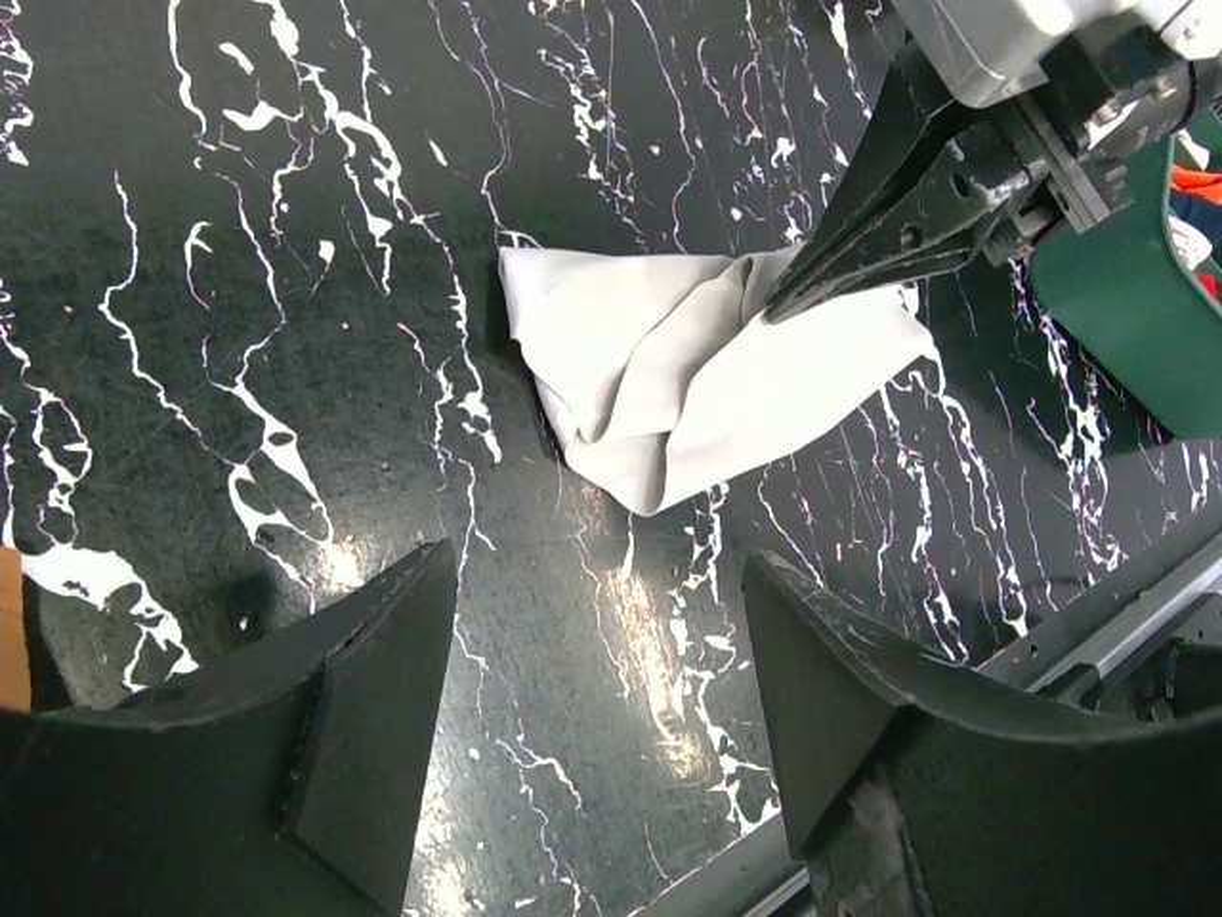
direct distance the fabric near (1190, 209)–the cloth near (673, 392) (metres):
0.389
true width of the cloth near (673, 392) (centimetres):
10.0
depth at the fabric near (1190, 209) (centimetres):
45.8
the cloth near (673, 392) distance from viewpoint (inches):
12.1
